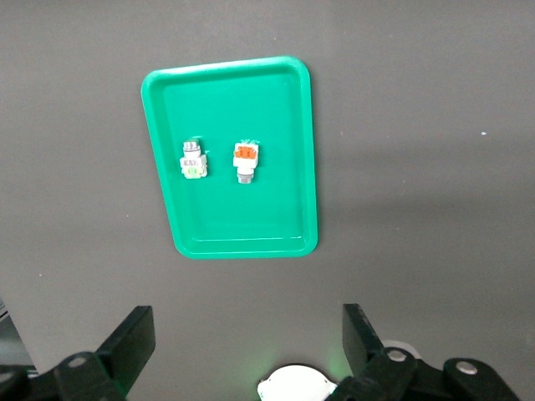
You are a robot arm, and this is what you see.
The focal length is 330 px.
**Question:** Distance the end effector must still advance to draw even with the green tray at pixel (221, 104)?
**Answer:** 38.1cm

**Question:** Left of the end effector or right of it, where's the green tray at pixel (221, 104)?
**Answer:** Left

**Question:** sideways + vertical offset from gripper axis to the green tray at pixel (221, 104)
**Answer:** 6.9cm to the left, 19.1cm up

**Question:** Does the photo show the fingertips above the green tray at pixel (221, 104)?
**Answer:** No

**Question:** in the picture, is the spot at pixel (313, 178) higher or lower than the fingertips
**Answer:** Higher

